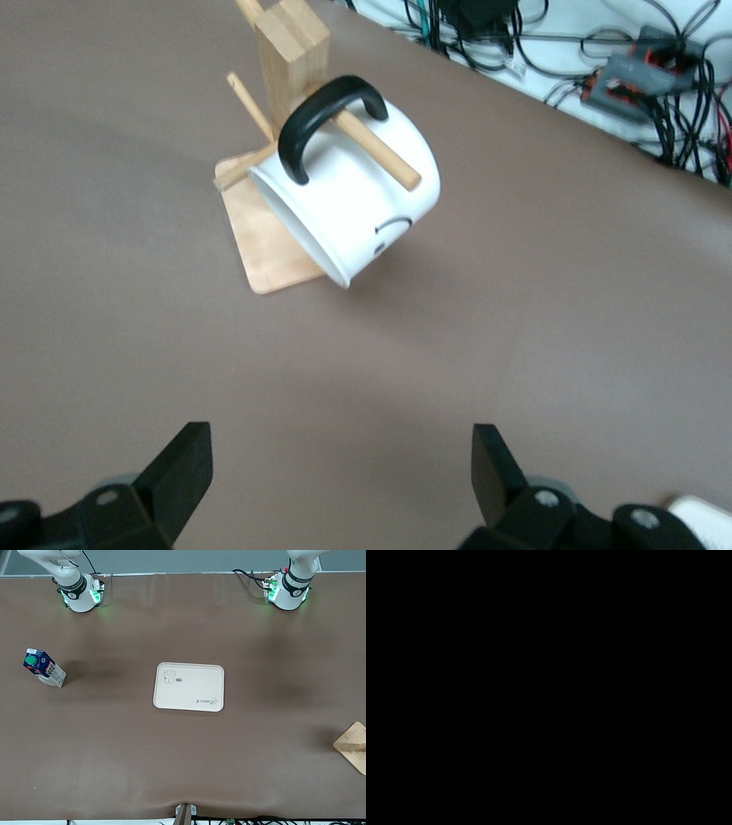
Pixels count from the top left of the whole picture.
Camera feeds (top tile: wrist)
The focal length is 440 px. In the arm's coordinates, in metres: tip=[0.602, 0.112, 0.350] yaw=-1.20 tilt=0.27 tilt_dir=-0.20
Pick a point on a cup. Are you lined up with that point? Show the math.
Cup: at (355, 189)
Going straight down, the gripper lands at: (318, 376)
Offset right in the image ≈ 0.014 m
Offset up in the image ≈ 0.122 m
Image right, in the arm's axes = (cos(yaw), sin(yaw)) = (cos(-1.20), sin(-1.20)) = (0.362, -0.932)
Image up, in the arm's axes = (-sin(yaw), cos(yaw)) = (0.932, 0.362)
Move = offset right × image right + offset up × image up = 0.014 × (0.362, -0.932) + 0.122 × (0.932, 0.362) = (0.119, 0.031) m
New position = tip + move = (0.602, 0.112) + (0.119, 0.031) = (0.721, 0.143) m
Length of the move = √(0.119² + 0.031²) = 0.123 m
Lined up (within 0.02 m)? 0.123 ≥ 0.02, so no
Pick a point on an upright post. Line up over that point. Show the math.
Upright post: at (292, 46)
Going straight down, the gripper lands at: (318, 376)
Offset right in the image ≈ -0.019 m
Offset up in the image ≈ 0.170 m
Image right, in the arm's axes = (cos(yaw), sin(yaw)) = (cos(-1.20), sin(-1.20)) = (0.362, -0.932)
Image up, in the arm's axes = (-sin(yaw), cos(yaw)) = (0.932, 0.362)
Move = offset right × image right + offset up × image up = -0.019 × (0.362, -0.932) + 0.170 × (0.932, 0.362) = (0.152, 0.079) m
New position = tip + move = (0.602, 0.112) + (0.152, 0.079) = (0.754, 0.191) m
Length of the move = √(0.152² + 0.079²) = 0.171 m
Already lined up (within 0.02 m)? 0.171 ≥ 0.02, so no
